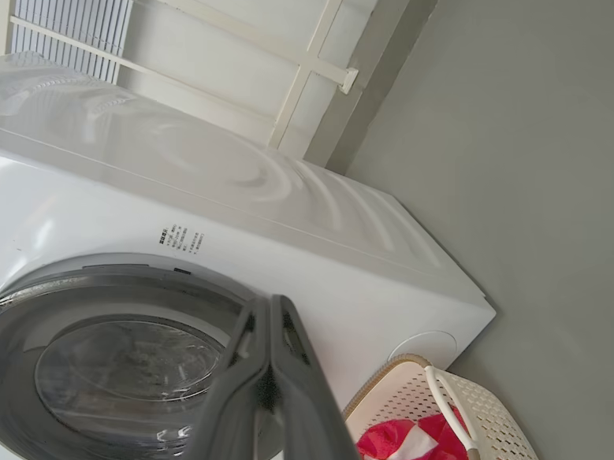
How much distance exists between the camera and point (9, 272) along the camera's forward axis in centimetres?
39.8

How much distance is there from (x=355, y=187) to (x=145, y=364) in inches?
19.56

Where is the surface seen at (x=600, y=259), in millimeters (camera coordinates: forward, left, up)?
(471, -329, -34)

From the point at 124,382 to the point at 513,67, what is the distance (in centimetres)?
82.1

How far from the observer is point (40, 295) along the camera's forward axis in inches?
14.84

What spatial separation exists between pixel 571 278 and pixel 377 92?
0.754 m

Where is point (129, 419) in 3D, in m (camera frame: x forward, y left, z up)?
(0.581, 0.288, -0.309)

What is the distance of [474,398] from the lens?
1.552ft

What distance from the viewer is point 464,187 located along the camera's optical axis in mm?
725

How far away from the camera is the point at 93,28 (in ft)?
3.290

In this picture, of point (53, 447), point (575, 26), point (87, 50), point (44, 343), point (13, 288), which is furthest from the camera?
point (87, 50)

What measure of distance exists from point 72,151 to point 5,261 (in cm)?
14.8

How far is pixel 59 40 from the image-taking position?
99.3 cm

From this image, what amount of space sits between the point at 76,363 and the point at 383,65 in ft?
3.338

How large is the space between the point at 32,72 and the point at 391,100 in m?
0.866

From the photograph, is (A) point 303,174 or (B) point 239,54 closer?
(A) point 303,174

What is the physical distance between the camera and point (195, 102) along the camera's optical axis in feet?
3.730

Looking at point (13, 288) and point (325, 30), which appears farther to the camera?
point (325, 30)

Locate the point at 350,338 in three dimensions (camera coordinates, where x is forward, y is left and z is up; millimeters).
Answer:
(534, -57, -148)

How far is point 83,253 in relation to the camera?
1.330ft

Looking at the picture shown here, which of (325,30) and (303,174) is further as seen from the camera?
(325,30)

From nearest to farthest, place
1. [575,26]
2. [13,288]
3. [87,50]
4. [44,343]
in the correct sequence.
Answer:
[13,288] → [44,343] → [575,26] → [87,50]

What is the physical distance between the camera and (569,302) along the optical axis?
0.488 meters
